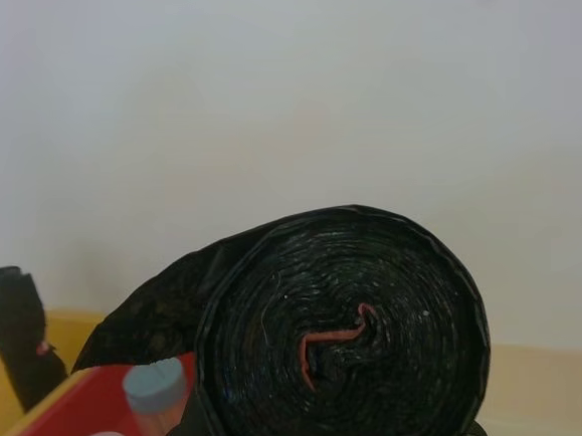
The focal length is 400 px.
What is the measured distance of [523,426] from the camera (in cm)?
34.2

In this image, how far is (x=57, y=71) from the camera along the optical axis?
1.308 ft

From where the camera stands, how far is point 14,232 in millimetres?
526

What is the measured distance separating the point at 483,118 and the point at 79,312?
0.483m

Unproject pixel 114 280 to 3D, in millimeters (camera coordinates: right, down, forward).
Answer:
(-222, 79, 497)

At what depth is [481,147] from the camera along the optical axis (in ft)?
0.945

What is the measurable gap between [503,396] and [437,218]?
0.600 ft

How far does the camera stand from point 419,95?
29.1 cm

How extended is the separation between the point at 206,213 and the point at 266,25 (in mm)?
185

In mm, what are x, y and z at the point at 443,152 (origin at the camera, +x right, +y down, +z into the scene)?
(116, -50, 299)

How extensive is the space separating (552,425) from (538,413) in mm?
13

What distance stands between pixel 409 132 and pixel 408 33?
7.0cm

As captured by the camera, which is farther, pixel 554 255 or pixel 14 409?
pixel 14 409

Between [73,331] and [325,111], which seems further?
[73,331]

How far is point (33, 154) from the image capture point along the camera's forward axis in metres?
0.456

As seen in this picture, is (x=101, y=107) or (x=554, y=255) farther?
(x=101, y=107)

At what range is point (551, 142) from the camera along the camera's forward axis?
0.888ft

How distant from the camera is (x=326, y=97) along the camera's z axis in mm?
316

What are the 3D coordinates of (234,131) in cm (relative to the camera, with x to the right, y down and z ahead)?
(-5.0, -7.8, 35.5)

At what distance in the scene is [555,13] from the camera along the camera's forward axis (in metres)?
0.245

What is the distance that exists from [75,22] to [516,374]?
20.34 inches
